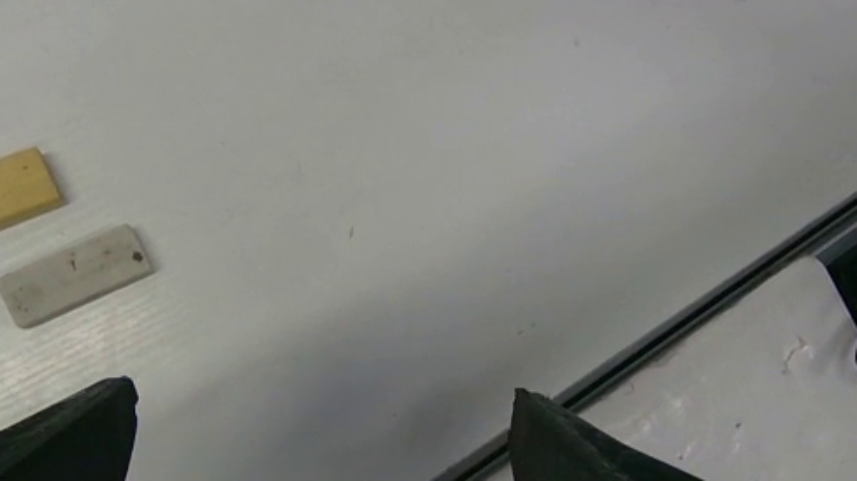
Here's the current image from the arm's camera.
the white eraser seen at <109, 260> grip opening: 2 centimeters
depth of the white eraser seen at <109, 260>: 26 centimeters
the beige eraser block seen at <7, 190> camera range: 26 centimeters
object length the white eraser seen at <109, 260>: 5 centimeters
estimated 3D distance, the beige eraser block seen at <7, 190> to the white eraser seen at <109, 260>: 4 centimeters
